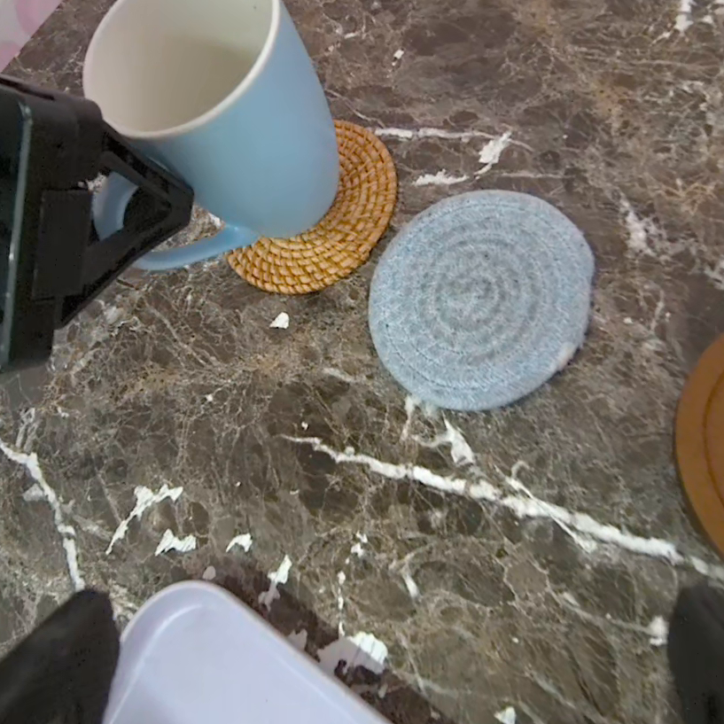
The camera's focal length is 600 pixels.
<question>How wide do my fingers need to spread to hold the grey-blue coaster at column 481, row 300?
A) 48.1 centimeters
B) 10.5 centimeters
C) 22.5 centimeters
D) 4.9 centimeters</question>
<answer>B</answer>
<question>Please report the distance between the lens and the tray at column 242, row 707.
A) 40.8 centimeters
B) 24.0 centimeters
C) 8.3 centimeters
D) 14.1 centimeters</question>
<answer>B</answer>
